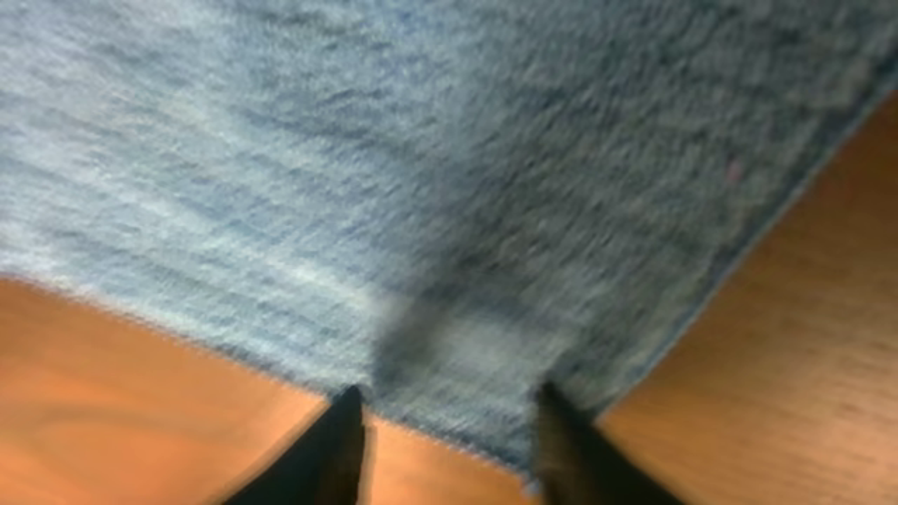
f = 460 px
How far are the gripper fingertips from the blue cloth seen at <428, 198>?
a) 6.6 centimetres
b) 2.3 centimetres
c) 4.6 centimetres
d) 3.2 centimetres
c
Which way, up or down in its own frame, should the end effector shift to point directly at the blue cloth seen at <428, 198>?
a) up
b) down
a
